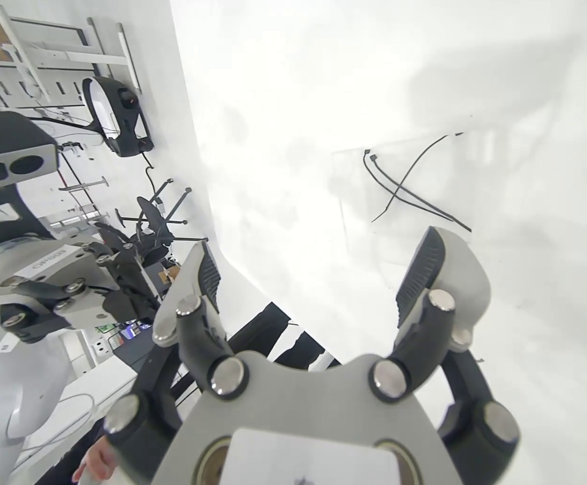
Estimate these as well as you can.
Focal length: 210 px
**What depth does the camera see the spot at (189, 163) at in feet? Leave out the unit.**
6.8

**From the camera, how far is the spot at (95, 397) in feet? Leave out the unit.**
13.6

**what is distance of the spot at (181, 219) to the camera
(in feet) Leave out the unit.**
9.7

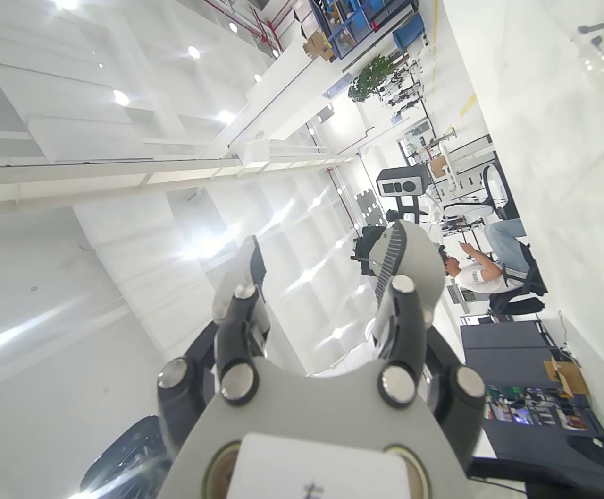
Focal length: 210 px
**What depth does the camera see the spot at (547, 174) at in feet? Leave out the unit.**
0.8

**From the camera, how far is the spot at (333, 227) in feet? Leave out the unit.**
24.8

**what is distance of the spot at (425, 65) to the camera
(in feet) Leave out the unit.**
14.9

